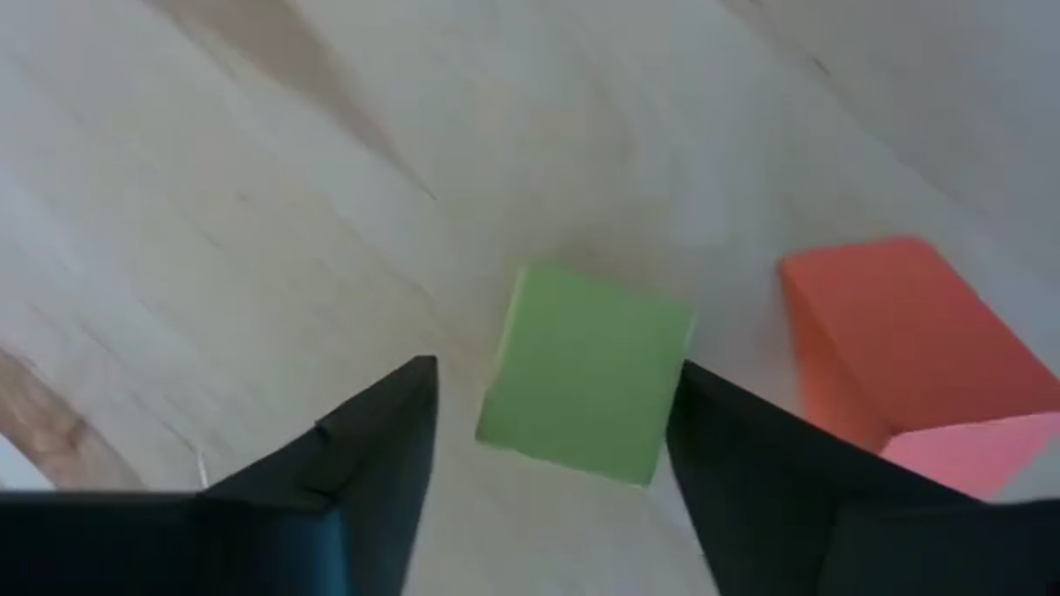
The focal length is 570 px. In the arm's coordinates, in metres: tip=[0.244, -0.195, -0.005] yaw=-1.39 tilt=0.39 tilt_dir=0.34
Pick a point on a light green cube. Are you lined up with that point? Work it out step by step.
Light green cube: at (584, 373)
Going straight down, the gripper lands at: (558, 385)
Gap right in the picture ~ 0.004 m
Gap up in the picture ~ 0.004 m
Picture right, in the arm's axes = (cos(yaw), sin(yaw)) = (cos(-1.39), sin(-1.39)) = (0.180, -0.984)
Picture up, in the arm's axes = (-sin(yaw), cos(yaw)) = (0.984, 0.180)
Move = gap right * picture right + gap up * picture up = 0.004 * (0.180, -0.984) + 0.004 * (0.984, 0.180) = (0.005, -0.003) m
New position = tip + move = (0.244, -0.195) + (0.005, -0.003) = (0.249, -0.198) m
Distance to move = sqrt(0.005**2 + (-0.003)**2) = 0.006 m
Lined up (within 0.02 m)? 0.006 < 0.02, so yes
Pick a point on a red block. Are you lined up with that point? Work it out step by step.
Red block: at (912, 345)
Going straight down, the gripper lands at: (558, 385)
Gap right in the picture ~ 0.061 m
Gap up in the picture ~ 0.007 m
Picture right, in the arm's axes = (cos(yaw), sin(yaw)) = (cos(-1.39), sin(-1.39)) = (0.180, -0.984)
Picture up, in the arm's axes = (-sin(yaw), cos(yaw)) = (0.984, 0.180)
Move = gap right * picture right + gap up * picture up = 0.061 * (0.180, -0.984) + 0.007 * (0.984, 0.180) = (0.018, -0.059) m
New position = tip + move = (0.244, -0.195) + (0.018, -0.059) = (0.262, -0.254) m
Distance to move = sqrt(0.018**2 + (-0.059)**2) = 0.062 m
Lined up (within 0.02 m)? 0.062 >= 0.02, so no
